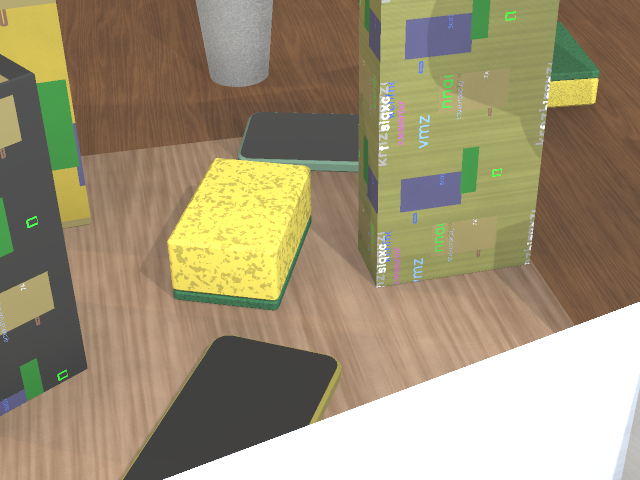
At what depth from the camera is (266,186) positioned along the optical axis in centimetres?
62.4

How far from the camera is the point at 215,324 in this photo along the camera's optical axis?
1.912ft

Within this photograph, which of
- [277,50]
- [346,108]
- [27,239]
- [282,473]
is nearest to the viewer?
[282,473]

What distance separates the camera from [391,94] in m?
0.541

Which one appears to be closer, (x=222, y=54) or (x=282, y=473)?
(x=282, y=473)

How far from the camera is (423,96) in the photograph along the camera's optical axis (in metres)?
0.546

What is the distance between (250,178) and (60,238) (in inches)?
6.07

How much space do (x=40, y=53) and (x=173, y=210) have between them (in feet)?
0.438

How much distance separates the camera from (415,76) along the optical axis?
0.538 meters

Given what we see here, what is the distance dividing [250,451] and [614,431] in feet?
0.526

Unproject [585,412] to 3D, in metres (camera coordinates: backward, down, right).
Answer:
(-0.403, 0.065, 0.100)

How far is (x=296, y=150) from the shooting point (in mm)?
724

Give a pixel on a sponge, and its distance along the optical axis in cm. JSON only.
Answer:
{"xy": [241, 234], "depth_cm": 58.3}

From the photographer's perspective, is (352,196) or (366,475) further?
(352,196)

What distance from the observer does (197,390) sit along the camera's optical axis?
527mm

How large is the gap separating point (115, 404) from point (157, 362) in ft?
0.117

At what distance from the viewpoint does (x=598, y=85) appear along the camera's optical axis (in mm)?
821

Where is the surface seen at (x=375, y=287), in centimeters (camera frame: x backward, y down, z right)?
(-60.8, 2.7, 3.2)
